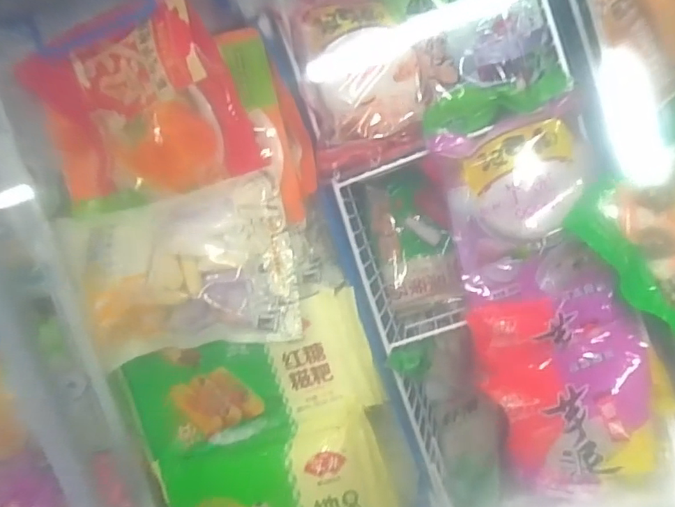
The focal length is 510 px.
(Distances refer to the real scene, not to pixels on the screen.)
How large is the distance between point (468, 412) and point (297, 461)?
10.85 inches

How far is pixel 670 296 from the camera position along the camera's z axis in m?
0.507

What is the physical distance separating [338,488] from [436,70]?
44.9 cm

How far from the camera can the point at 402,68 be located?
56.5 centimetres

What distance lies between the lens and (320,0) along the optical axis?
57.9 cm

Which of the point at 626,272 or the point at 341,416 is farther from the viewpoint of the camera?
the point at 341,416

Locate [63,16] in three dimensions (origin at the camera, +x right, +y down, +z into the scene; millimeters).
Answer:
(-269, -234, 514)

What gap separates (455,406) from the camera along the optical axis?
2.313 ft

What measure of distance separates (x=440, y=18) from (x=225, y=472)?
1.802 feet

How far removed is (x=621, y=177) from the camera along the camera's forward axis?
51.2 centimetres

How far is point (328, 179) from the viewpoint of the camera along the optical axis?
1.881ft

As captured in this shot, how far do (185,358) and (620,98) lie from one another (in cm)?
55.2

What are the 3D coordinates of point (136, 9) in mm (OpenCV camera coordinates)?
(-200, -244, 518)

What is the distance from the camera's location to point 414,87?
568mm

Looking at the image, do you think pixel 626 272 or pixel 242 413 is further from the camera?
pixel 242 413

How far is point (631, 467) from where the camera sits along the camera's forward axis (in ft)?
1.790

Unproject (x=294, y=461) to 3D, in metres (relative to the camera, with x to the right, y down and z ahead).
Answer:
(-0.043, 0.208, 0.517)

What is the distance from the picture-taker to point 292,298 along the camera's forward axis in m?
0.521

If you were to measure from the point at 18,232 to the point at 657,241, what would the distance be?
646 millimetres

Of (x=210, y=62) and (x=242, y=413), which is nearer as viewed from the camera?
(x=210, y=62)

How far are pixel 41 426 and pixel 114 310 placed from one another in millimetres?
130
